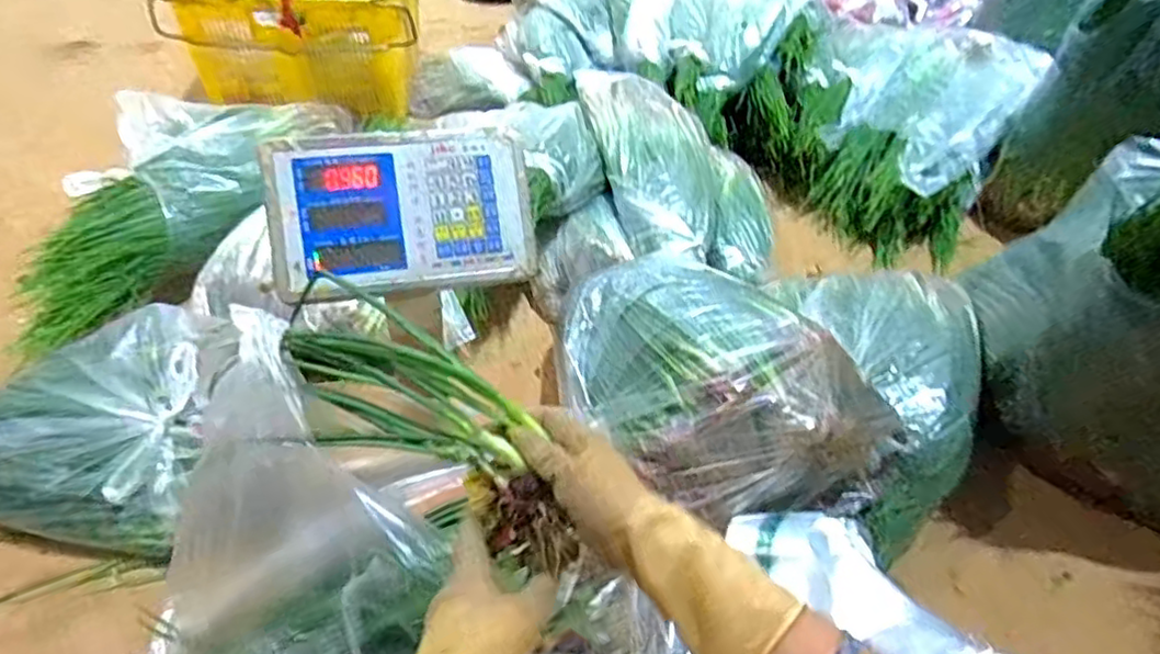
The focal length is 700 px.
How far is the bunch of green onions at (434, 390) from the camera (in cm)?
47.1
